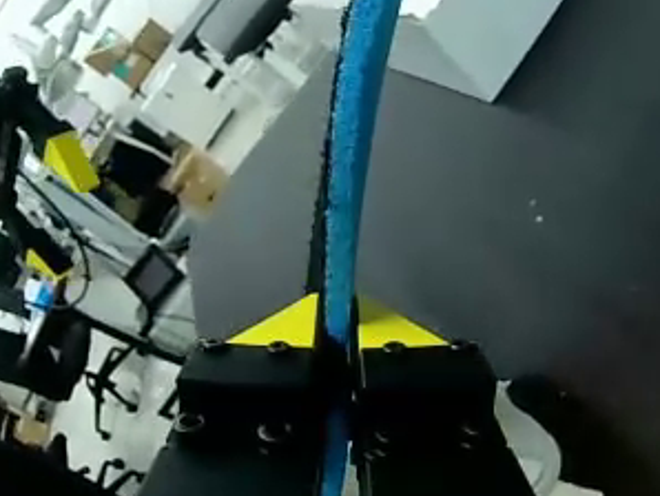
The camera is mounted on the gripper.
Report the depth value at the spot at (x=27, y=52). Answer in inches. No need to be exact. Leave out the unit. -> 43
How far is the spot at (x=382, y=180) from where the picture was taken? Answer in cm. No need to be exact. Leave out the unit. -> 43
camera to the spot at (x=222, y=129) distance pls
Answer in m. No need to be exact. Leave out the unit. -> 3.67
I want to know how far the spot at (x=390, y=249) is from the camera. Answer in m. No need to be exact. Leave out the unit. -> 0.38
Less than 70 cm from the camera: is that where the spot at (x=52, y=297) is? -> no
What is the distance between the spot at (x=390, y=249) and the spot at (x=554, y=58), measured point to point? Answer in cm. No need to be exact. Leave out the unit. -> 21
